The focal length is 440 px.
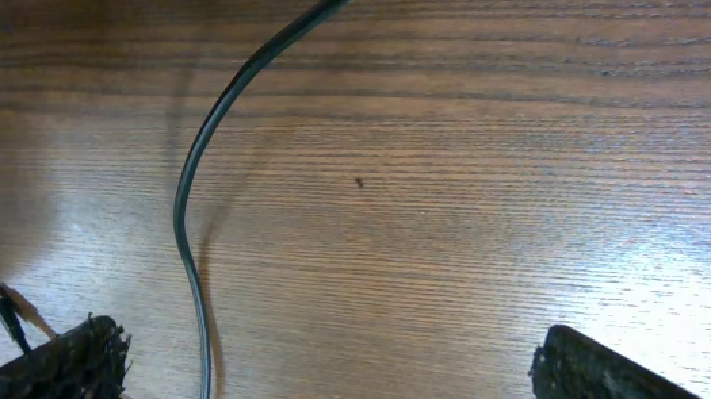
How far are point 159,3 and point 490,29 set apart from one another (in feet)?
0.430

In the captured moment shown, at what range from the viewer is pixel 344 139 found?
17.7cm

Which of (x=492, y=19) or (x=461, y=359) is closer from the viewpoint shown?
(x=492, y=19)

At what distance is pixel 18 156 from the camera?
0.210 meters

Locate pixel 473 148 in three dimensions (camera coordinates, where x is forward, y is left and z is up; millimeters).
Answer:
(169, -45, 20)

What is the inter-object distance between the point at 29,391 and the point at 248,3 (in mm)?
146

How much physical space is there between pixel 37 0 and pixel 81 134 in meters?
0.061

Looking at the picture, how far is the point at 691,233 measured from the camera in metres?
0.165

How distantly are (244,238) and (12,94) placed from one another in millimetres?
132

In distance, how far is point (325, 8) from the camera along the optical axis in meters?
0.162

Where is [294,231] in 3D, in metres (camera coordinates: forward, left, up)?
(0.195, 0.027, -0.014)

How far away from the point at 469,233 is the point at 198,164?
120 millimetres

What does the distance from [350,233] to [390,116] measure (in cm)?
5.3

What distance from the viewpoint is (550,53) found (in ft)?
0.504

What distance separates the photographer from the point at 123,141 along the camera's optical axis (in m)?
0.196

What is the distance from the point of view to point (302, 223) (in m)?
0.193

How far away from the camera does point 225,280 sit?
21.1cm

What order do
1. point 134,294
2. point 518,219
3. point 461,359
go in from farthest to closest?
point 134,294 → point 461,359 → point 518,219

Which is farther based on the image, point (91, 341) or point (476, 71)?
point (476, 71)

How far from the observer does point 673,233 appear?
0.546 feet

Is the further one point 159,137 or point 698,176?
point 159,137

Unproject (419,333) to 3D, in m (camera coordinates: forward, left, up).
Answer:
(0.201, -0.028, -0.060)

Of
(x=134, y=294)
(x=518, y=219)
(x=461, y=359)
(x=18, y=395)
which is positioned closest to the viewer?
(x=18, y=395)
